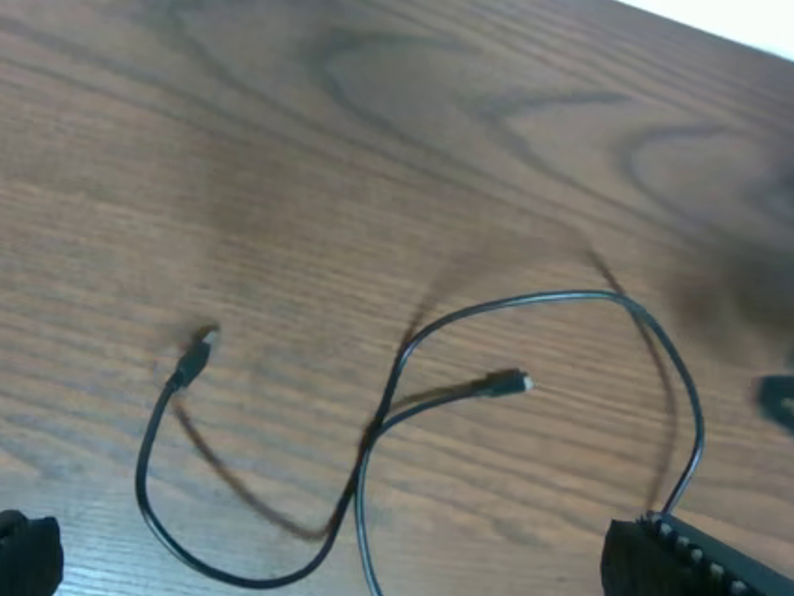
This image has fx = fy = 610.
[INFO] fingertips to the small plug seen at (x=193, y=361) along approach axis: 20.6 cm
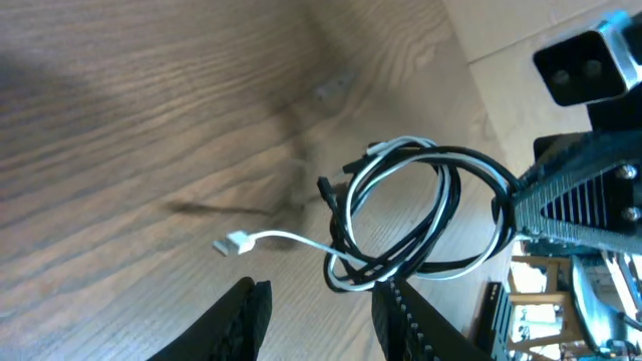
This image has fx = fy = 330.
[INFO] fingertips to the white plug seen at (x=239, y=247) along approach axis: 12.2 cm
